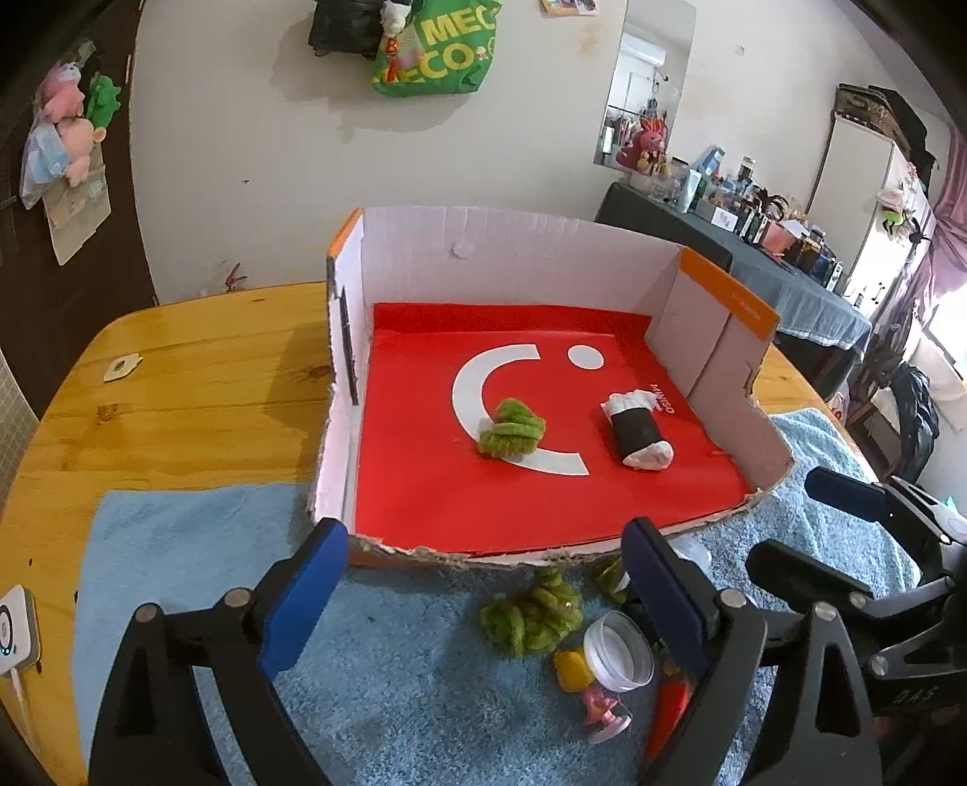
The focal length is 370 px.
Relative to the blue towel at (397, 691), is the black-and-white roll at (642, 448) up or down in the image?
A: down B: up
B
Which direction must the black-and-white roll at (642, 448) be moved, horizontally, to be centred in the photograph?
A: right B: left
B
If the robot picked up the blue towel at (397, 691), which way would it have to carry it in the image to reach the green fuzzy toy at (518, 429), down or up?
A: down B: up
B
